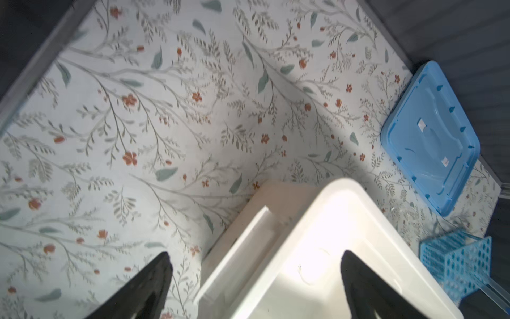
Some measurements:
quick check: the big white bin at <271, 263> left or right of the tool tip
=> right
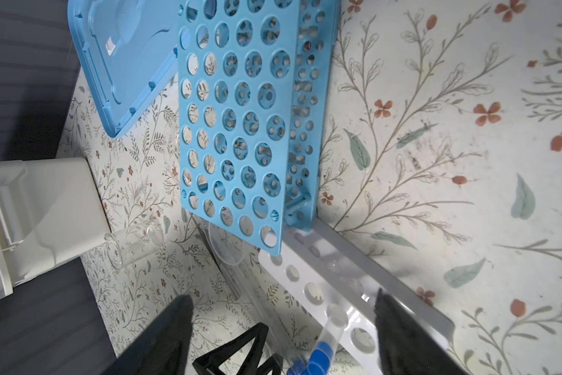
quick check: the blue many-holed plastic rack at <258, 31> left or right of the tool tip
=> left
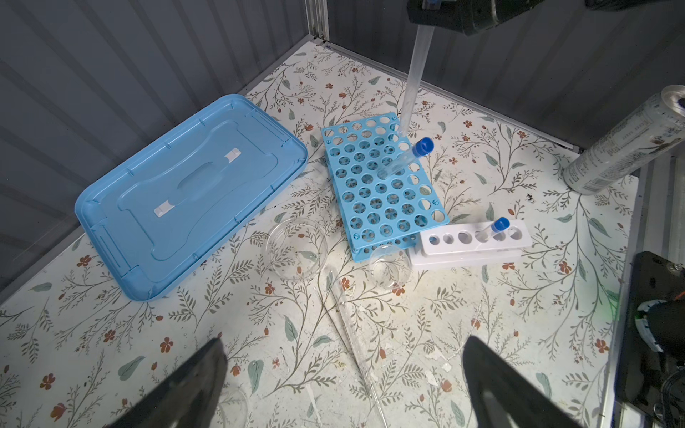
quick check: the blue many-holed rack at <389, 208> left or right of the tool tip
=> right
